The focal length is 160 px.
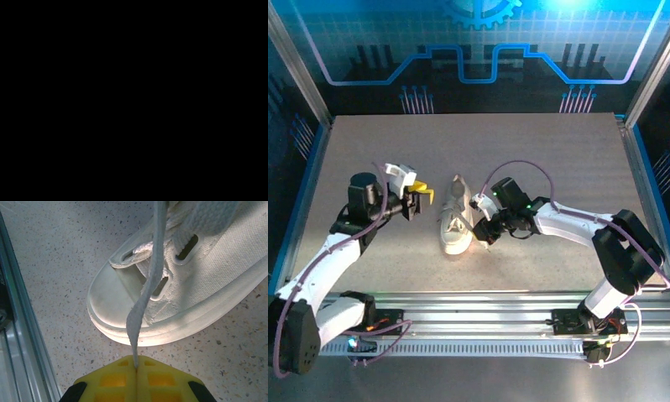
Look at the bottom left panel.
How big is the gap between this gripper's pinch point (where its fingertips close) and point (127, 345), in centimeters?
8.3

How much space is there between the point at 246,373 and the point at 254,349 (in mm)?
20

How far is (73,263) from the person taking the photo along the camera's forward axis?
23.5 cm

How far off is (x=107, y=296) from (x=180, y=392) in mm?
93

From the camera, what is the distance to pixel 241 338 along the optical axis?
0.130m

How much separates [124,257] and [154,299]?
0.140 ft

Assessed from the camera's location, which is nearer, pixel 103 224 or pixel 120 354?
pixel 120 354

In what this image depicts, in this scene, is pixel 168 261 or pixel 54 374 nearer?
pixel 168 261

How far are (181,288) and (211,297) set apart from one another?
0.067 ft

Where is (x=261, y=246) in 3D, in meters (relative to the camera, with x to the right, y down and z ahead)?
(0.071, -0.032, 0.091)

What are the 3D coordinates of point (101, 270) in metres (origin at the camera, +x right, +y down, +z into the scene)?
(-0.029, -0.029, 0.143)

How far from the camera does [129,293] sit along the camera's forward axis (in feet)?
0.410

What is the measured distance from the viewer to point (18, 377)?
250 millimetres

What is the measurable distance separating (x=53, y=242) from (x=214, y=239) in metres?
0.257

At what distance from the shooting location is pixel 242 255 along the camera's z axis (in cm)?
9.4

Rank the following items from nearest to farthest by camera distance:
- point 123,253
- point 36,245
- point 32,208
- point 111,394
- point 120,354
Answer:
1. point 111,394
2. point 123,253
3. point 120,354
4. point 36,245
5. point 32,208

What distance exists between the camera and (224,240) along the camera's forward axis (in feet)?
0.296

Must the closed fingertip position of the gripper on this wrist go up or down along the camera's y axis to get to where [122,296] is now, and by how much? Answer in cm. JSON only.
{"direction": "up", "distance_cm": 4.0}

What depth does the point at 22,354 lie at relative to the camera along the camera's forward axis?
0.840ft

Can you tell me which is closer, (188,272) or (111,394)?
(111,394)

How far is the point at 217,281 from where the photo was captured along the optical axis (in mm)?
103

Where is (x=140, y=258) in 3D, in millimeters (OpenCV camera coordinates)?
(4, -32, 118)

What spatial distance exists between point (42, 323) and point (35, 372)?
0.231 feet

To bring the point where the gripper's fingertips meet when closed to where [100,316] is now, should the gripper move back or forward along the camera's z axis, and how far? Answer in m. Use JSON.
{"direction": "forward", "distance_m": 0.042}

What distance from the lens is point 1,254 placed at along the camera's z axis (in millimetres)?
336

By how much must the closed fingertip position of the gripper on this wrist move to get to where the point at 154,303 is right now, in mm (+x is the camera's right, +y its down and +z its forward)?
(12, -34, 25)

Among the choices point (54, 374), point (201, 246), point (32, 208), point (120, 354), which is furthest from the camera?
point (32, 208)
